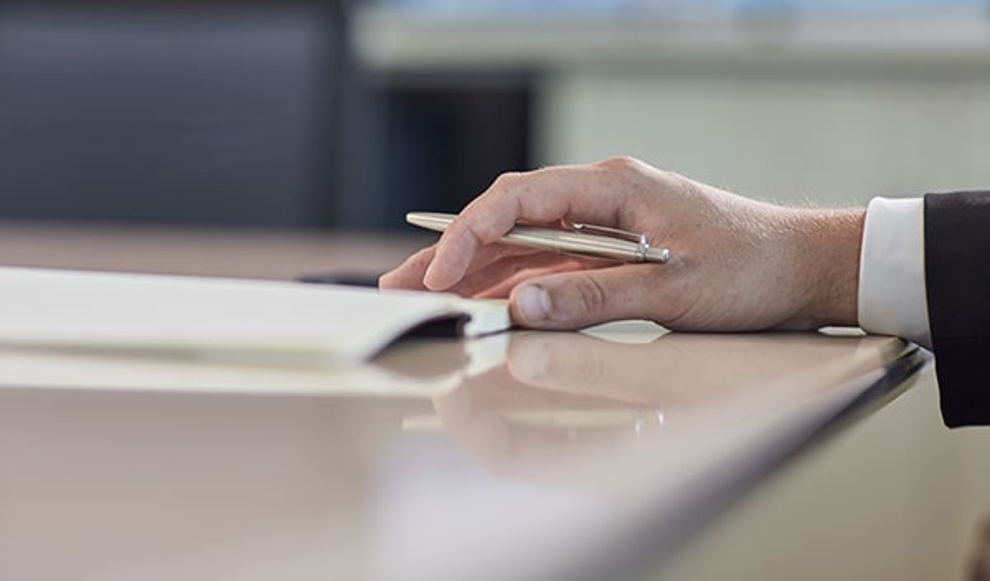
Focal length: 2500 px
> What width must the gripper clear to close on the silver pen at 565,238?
Roughly 1.1 centimetres.
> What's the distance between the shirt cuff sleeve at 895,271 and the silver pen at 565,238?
Roughly 14.2 centimetres.
